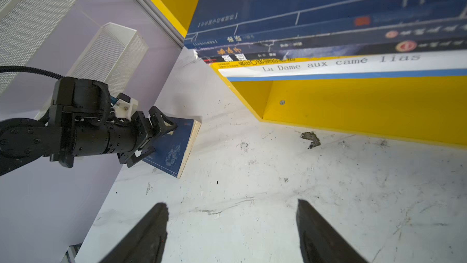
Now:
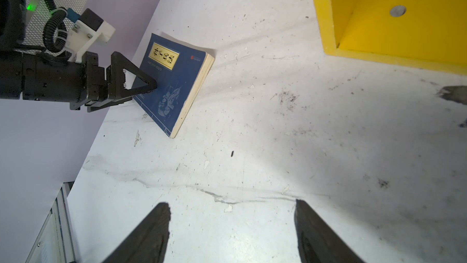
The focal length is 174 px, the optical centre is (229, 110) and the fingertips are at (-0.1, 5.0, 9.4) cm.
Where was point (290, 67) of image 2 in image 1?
[244, 128]
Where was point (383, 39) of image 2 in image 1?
[278, 114]
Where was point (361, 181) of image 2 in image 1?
[278, 181]
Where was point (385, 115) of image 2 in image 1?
[284, 148]
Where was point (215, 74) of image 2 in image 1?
[203, 136]
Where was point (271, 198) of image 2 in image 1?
[240, 202]
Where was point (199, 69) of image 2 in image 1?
[191, 130]
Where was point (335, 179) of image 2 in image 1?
[268, 183]
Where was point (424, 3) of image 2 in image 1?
[290, 99]
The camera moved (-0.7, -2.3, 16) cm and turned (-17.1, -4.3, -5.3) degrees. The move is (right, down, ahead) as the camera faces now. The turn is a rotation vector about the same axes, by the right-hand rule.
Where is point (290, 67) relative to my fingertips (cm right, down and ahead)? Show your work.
In image 1: (244, 128)
Lens distortion: small
Without the rotation = (244, 128) rotated by (17.1, 4.3, 5.3) degrees = (258, 78)
Parallax in x = 258 - 290 = -32 px
Pixels from centre = 258 - 229 = 29 px
Depth = (focal length * move right - pixels from centre * move ahead) / parallax = (174 * (-0.7) - 29 * 16) / (-32) = (-121.8 - 464) / (-32) = -585.8 / (-32) = 18.3 cm
Right of the camera ~ 6.4 cm
Down from the camera ~ -4.3 cm
Offset = (right, down, depth) - fingertips = (6.4, -4.3, 18.3) - (-0.1, 5.0, 9.4) = (6.5, -9.3, 8.9) cm
Between the fingers? no
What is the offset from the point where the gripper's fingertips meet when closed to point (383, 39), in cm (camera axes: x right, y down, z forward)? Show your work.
In image 1: (278, 114)
Lens distortion: small
Without the rotation = (278, 114) rotated by (17.1, 4.3, 5.3) degrees = (296, 66)
Parallax in x = 296 - 383 = -87 px
Pixels from centre = 296 - 229 = 67 px
Depth = (focal length * move right - pixels from centre * move ahead) / parallax = (174 * (-0.7) - 67 * 16) / (-87) = (-121.8 - 1072) / (-87) = -1193.8 / (-87) = 13.7 cm
Right of the camera ~ 12.2 cm
Down from the camera ~ -5.3 cm
Offset = (right, down, depth) - fingertips = (12.2, -5.3, 13.7) - (-0.1, 5.0, 9.4) = (12.3, -10.3, 4.3) cm
Between the fingers? no
